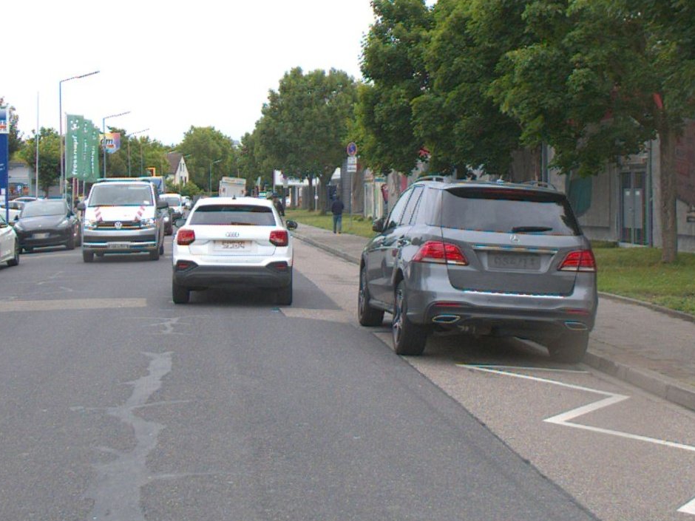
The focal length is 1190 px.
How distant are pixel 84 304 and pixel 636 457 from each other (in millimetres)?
11179

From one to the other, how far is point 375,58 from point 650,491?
120 ft

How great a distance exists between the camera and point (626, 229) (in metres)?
33.0

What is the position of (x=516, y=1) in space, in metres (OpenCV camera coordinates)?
(3.57, -5.23, 25.28)

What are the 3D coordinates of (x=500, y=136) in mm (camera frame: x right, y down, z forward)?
(4562, -3567, 36022)

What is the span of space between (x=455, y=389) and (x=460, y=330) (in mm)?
1746

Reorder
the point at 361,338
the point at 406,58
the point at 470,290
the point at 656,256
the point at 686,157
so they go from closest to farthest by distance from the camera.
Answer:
the point at 470,290 < the point at 361,338 < the point at 656,256 < the point at 686,157 < the point at 406,58

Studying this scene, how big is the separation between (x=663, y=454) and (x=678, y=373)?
135 inches

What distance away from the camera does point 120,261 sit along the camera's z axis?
2852 centimetres

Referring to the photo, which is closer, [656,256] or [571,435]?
[571,435]

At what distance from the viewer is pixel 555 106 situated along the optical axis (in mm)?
23567

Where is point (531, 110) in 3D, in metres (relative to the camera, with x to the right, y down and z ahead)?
(3.64, -2.84, 23.73)

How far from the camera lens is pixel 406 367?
1130 cm

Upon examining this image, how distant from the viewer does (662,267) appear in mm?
23469

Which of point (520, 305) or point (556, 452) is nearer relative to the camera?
point (556, 452)

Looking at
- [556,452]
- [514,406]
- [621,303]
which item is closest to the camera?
[556,452]

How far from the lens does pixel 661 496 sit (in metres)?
6.58

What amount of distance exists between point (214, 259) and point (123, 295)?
9.15 ft

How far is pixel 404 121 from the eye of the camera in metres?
41.6

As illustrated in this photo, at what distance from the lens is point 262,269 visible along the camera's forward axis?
16618mm

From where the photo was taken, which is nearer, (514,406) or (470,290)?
(514,406)

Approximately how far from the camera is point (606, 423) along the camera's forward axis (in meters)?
8.92

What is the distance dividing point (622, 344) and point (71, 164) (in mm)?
68097
